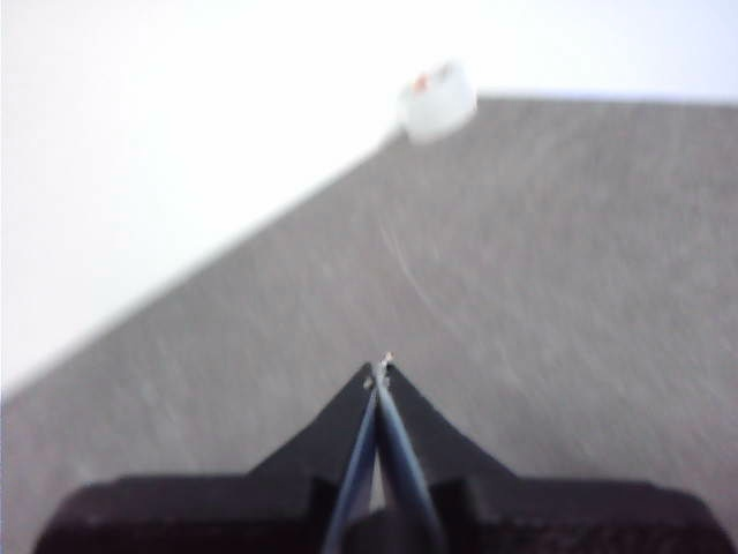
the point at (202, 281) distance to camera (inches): 27.6
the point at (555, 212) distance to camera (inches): 17.3
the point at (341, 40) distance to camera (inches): 29.5
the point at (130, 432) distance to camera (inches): 18.3
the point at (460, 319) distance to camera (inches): 15.0
